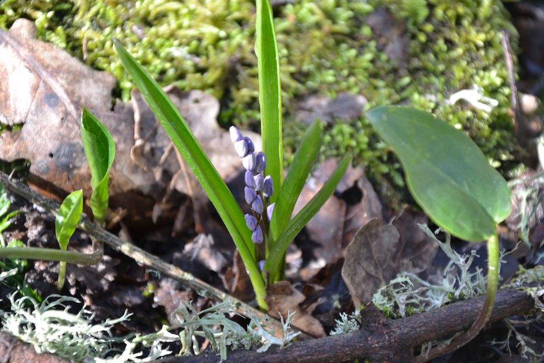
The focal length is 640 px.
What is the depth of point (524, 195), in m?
0.259
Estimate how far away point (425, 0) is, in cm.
30.0
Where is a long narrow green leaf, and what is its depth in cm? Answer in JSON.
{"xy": [198, 166], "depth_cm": 18.3}
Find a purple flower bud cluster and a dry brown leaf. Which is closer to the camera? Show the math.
Purple flower bud cluster: at (254, 184), depth ~ 19.5 cm
Dry brown leaf: at (385, 254), depth ~ 22.6 cm
Depths: 19.5 < 22.6
Closer to the camera: purple flower bud cluster
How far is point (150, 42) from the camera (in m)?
0.266
